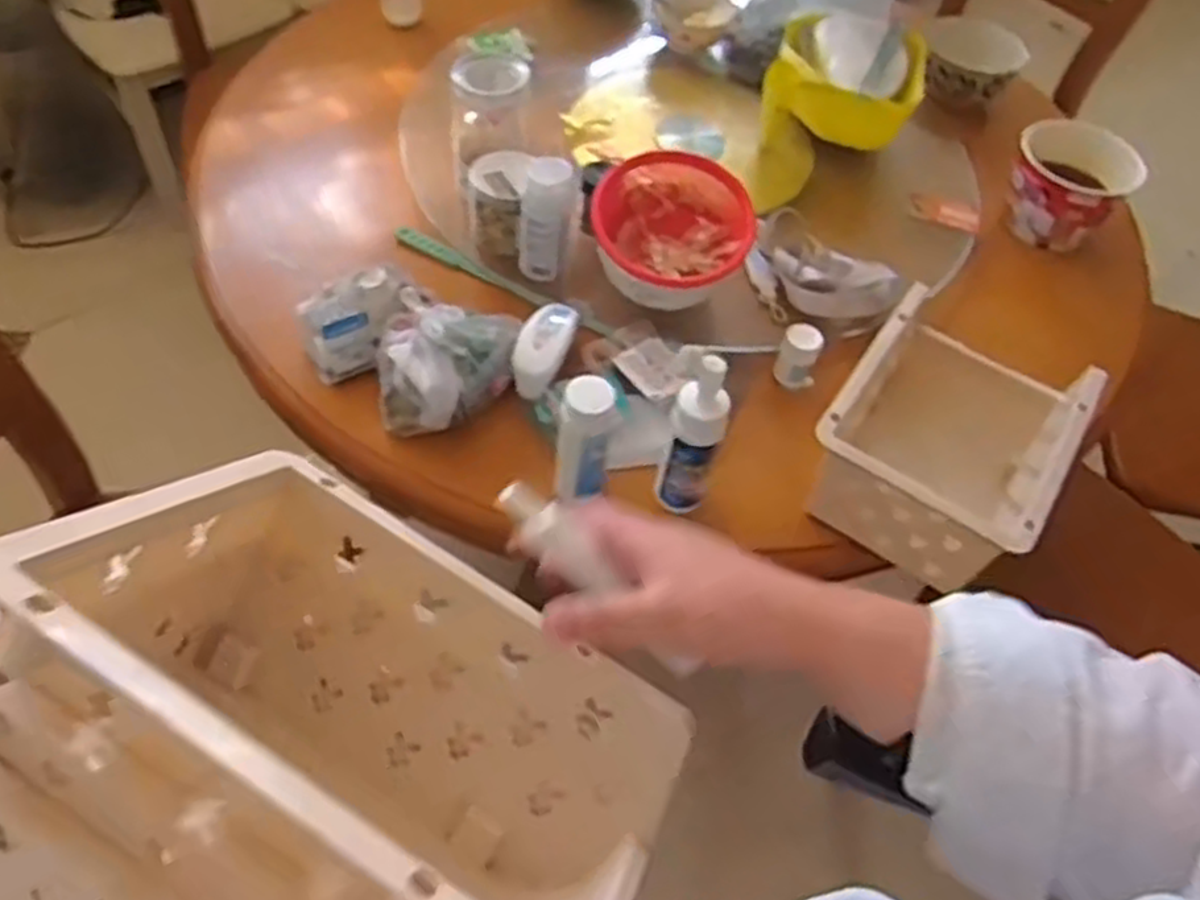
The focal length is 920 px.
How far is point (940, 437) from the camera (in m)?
0.832
